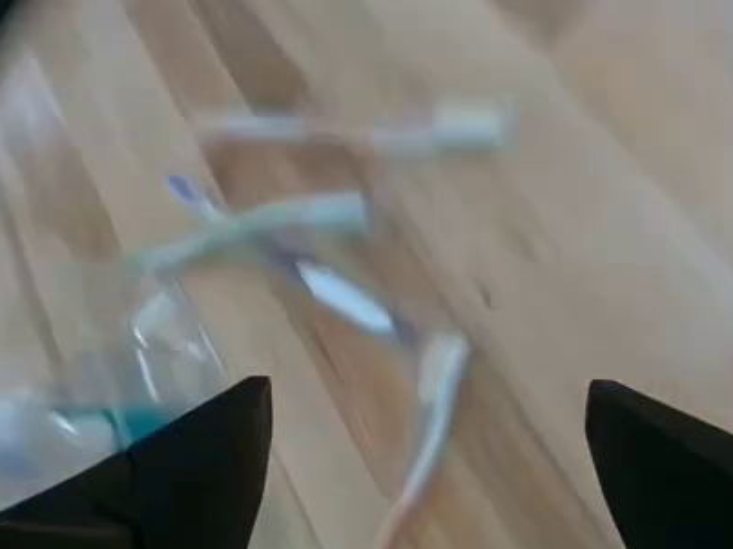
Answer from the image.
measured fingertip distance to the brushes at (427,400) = 161 millimeters.
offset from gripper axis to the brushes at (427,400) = Right: 13 millimeters, then down: 80 millimeters.
